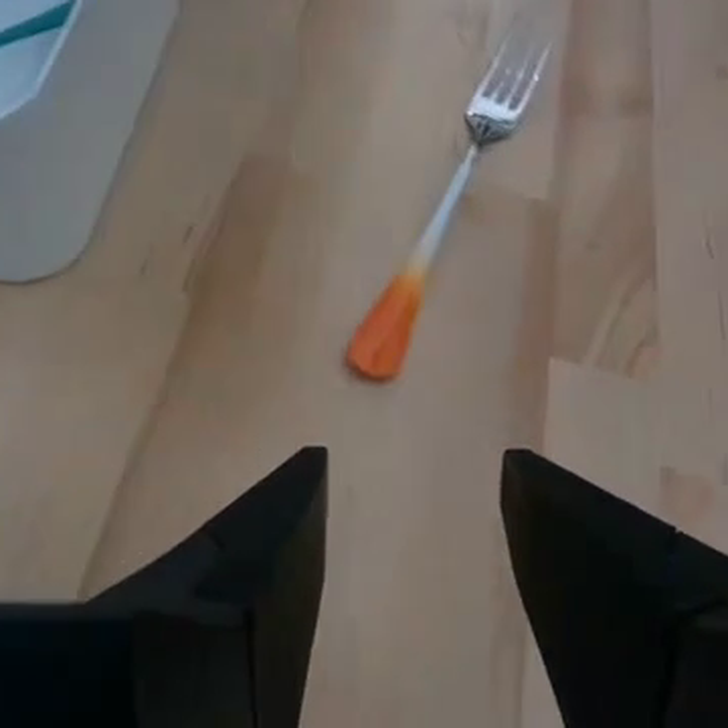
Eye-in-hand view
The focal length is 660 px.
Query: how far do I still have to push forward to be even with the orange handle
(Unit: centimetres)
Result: 13.7 centimeters
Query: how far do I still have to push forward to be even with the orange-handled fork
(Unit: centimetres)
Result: 23.9 centimeters
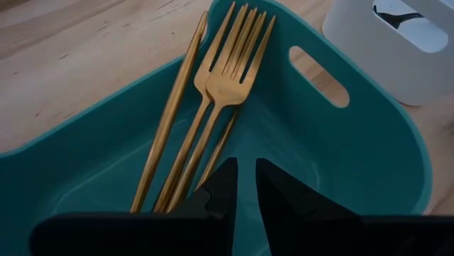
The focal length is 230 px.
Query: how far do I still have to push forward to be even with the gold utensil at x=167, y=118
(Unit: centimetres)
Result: 3.0 centimeters
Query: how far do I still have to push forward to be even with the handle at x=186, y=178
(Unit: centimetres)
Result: 1.3 centimeters
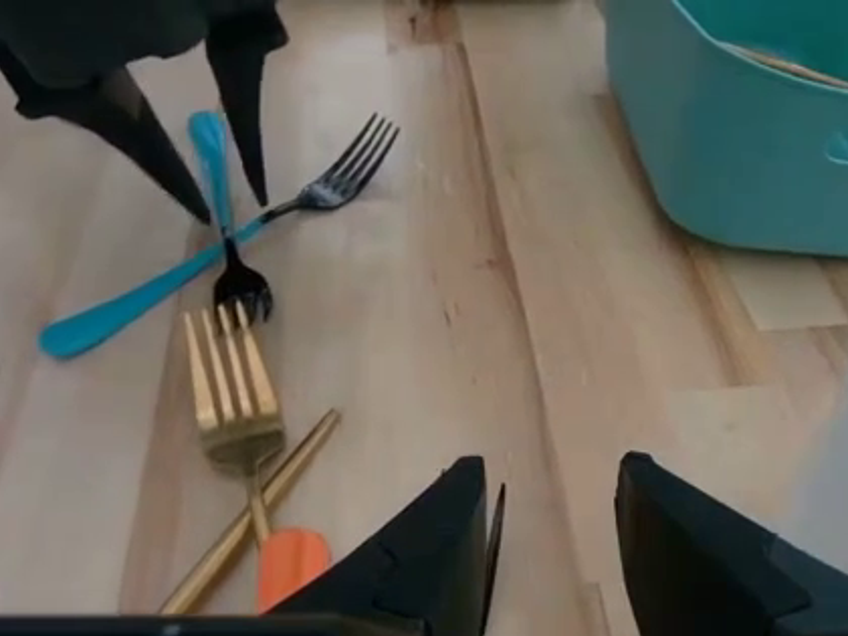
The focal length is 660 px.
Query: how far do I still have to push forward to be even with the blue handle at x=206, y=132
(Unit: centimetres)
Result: 24.8 centimeters
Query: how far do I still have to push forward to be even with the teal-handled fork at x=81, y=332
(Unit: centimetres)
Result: 14.0 centimeters
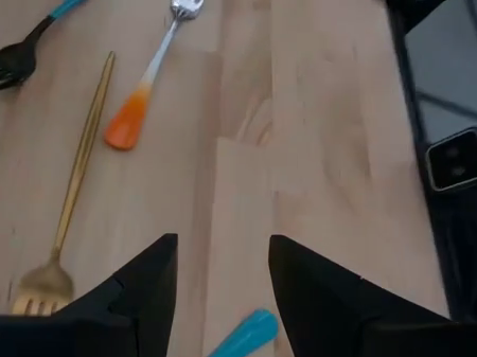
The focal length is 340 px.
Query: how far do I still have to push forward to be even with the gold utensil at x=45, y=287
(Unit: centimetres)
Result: 5.8 centimeters
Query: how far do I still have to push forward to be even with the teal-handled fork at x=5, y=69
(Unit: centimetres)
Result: 13.6 centimeters
